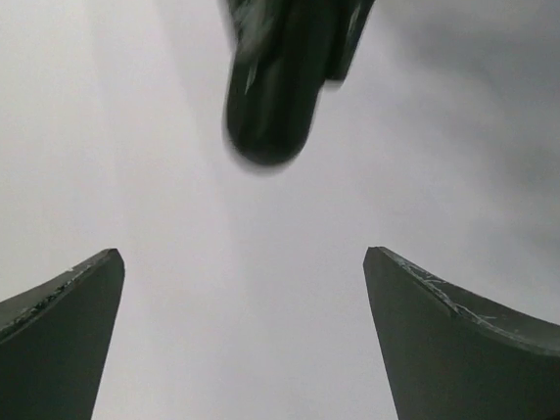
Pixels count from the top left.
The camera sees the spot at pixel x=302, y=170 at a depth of 0.537 metres.
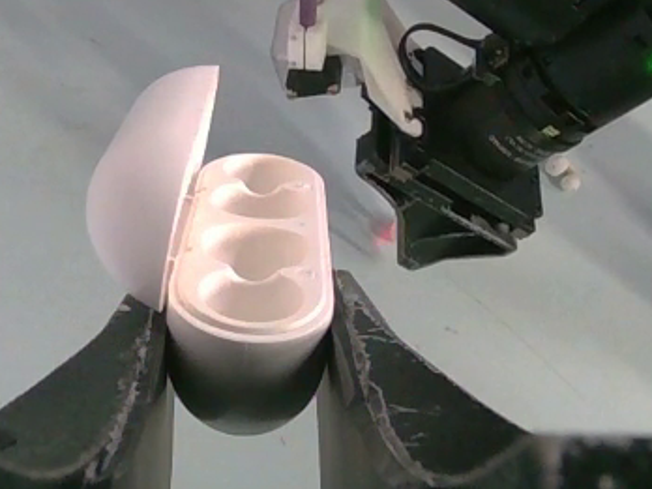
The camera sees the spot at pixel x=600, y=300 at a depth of 0.545 metres.
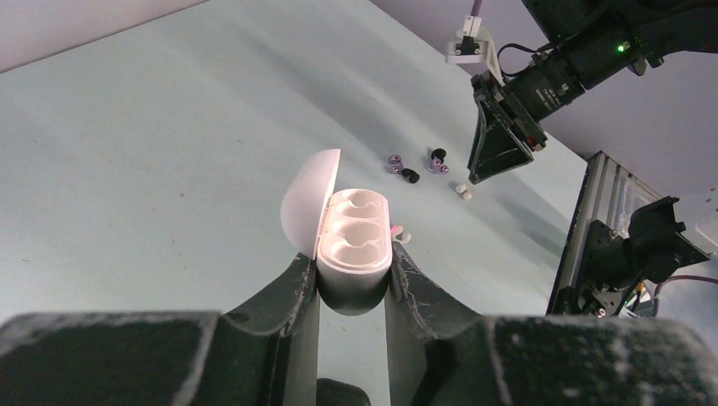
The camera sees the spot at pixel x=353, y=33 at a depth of 0.682 metres.
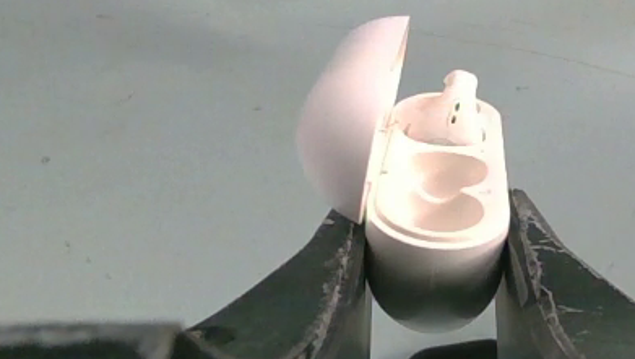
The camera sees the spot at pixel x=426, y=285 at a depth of 0.111 metres.
